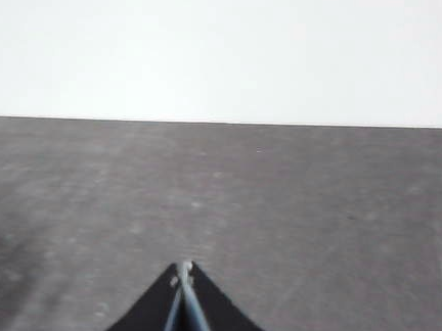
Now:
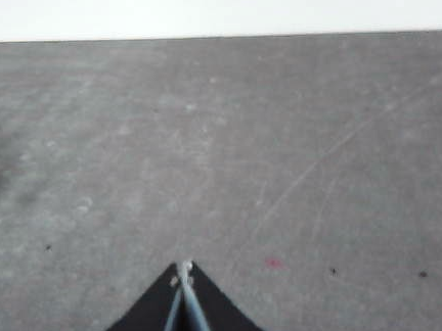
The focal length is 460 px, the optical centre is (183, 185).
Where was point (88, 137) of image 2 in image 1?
[104, 234]
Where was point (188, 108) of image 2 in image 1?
[194, 206]
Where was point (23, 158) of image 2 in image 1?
[47, 256]
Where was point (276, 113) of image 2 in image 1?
[272, 217]
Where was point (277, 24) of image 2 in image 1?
[277, 114]
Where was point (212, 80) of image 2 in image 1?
[216, 174]
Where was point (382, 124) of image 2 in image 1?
[364, 235]
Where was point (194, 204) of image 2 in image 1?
hidden
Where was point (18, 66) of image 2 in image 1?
[41, 148]
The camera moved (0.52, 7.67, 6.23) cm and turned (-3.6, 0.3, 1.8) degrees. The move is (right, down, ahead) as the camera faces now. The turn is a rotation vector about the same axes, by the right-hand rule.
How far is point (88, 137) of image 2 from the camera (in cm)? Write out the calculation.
Match in image 1: (104, 234)
Lens distortion: small
Corrected for the turn = (104, 234) rotated by (3.6, -0.3, -1.8) degrees = (103, 207)
Parallax in y = 207 - 137 = 70 px
Pixels from centre = 207 - 185 = 22 px
Depth = (focal length · move down - pixels from centre · move ahead) / parallax = (460 · 7.67 - 22 · 6.23) / 70 = (3528.2 - 137.06) / 70 = 3391.14 / 70 = 48.4 cm
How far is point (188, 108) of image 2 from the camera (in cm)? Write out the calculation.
Match in image 1: (194, 206)
Lens distortion: small
Corrected for the turn = (194, 206) rotated by (3.6, -0.3, -1.8) degrees = (192, 177)
Parallax in y = 177 - 108 = 69 px
Pixels from centre = 177 - 185 = -8 px
Depth = (focal length · move down - pixels from centre · move ahead) / parallax = (460 · 7.67 - (-8) · 6.23) / 69 = (3528.2 - (-49.84)) / 69 = 3578.04 / 69 = 51.9 cm
